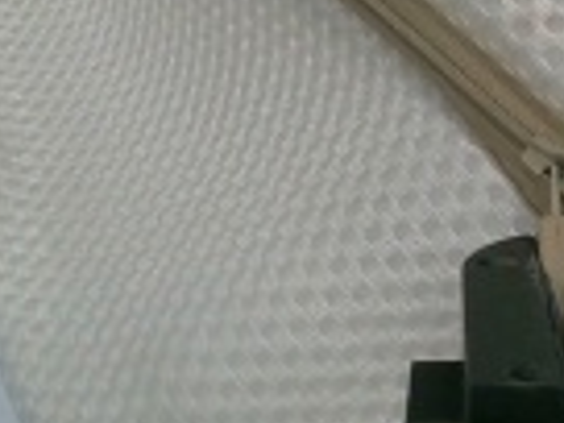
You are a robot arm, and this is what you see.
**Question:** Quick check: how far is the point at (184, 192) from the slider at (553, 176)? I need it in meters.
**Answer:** 0.075

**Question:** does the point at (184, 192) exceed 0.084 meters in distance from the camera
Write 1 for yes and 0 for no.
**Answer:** 1

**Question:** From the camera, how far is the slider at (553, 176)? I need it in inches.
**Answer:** 3.9

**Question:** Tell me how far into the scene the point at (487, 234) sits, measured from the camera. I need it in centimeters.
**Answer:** 11.0

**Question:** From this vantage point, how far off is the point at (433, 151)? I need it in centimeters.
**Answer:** 12.1

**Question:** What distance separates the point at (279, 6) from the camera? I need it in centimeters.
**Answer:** 15.7

